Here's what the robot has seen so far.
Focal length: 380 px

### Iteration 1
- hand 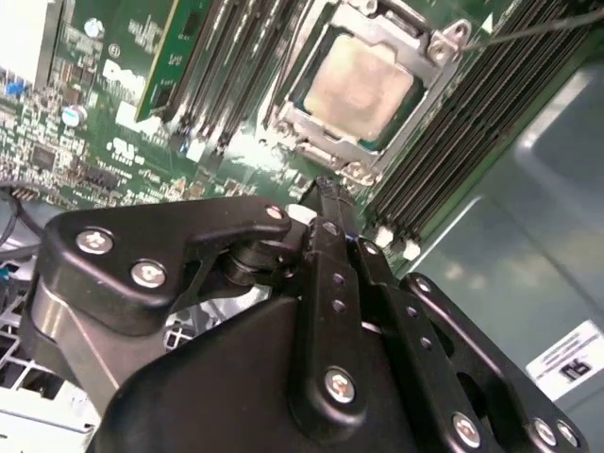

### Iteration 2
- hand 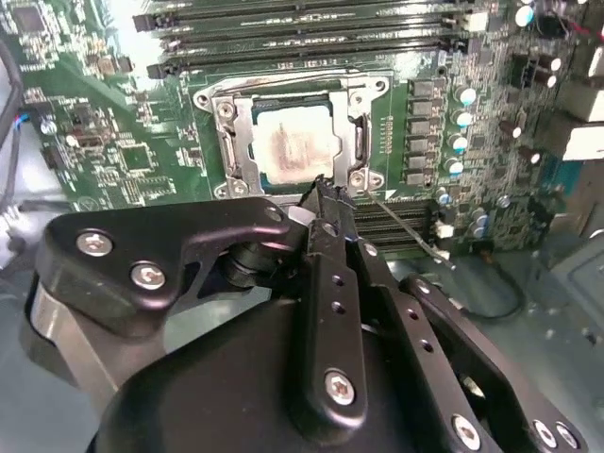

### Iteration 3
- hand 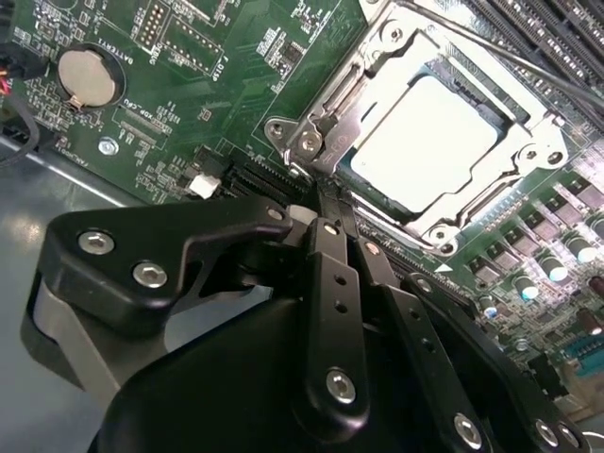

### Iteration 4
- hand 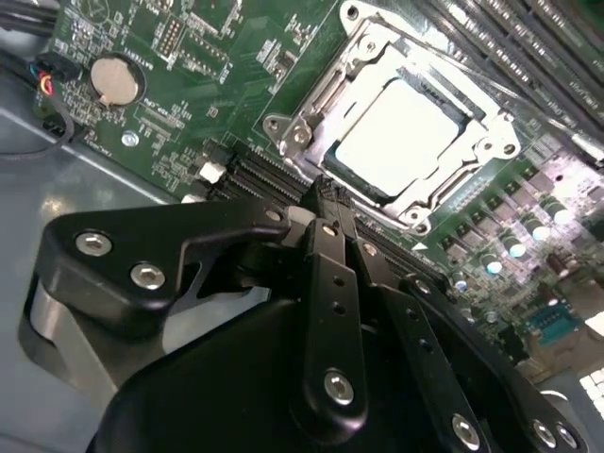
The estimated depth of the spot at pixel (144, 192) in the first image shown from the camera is 217 mm.
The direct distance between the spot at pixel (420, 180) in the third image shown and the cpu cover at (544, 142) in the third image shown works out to 47 mm.
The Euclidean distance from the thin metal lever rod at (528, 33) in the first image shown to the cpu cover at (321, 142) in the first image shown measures 106 mm.
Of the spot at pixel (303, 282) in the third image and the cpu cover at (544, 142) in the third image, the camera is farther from the cpu cover at (544, 142) in the third image.
